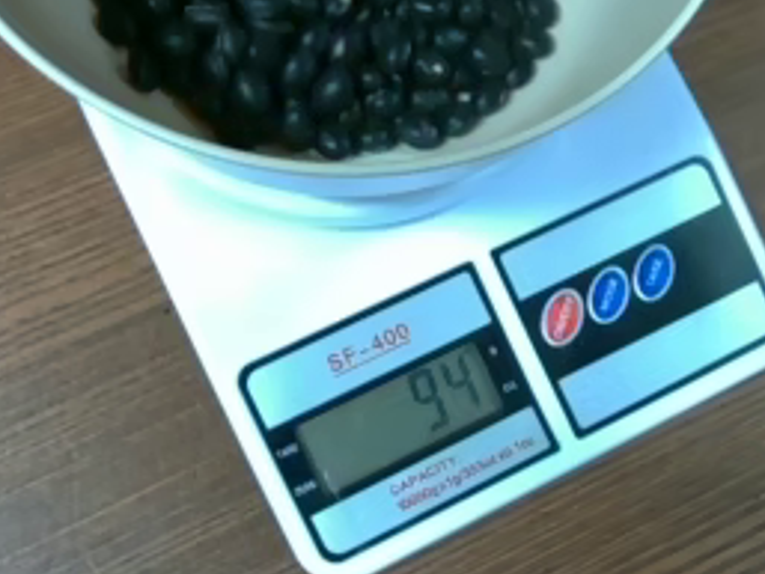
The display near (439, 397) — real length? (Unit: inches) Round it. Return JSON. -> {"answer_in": 2}
